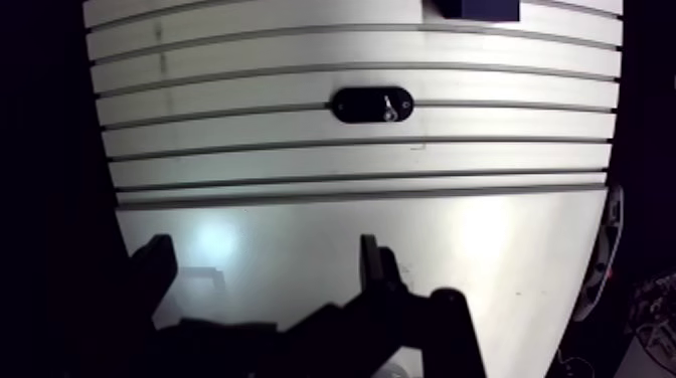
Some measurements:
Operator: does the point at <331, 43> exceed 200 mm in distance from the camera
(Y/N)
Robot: Y
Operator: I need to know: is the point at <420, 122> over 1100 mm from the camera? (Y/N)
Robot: N
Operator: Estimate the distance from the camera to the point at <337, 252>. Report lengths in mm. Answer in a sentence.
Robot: The camera is separated from the point at <337, 252> by 569 mm.
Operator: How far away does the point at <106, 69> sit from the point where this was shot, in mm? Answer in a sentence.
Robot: Along the camera's viewing axis, the point at <106, 69> is 458 mm out.
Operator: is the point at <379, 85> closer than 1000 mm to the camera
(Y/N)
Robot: Y
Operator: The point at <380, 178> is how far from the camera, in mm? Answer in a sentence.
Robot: From the lens, the point at <380, 178> is about 532 mm away.
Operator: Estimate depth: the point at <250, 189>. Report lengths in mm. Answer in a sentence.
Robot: The distance between the lens and the point at <250, 189> is 535 mm.
